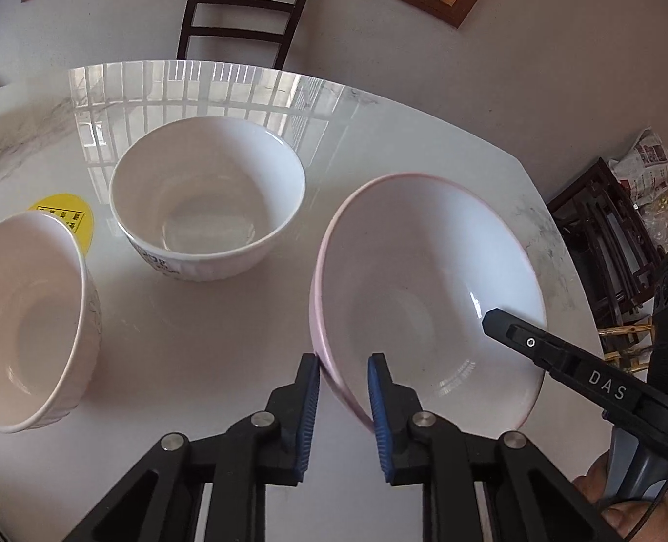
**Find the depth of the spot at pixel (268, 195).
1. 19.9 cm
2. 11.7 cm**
1.

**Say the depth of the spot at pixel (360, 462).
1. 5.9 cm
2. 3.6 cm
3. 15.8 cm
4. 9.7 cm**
3.

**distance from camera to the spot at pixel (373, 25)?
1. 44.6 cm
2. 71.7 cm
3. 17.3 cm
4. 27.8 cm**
2.

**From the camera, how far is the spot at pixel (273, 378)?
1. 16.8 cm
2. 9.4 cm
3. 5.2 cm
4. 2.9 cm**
1.

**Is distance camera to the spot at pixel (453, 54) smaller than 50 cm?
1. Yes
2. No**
2.

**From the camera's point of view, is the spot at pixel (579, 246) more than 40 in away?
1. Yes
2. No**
1.

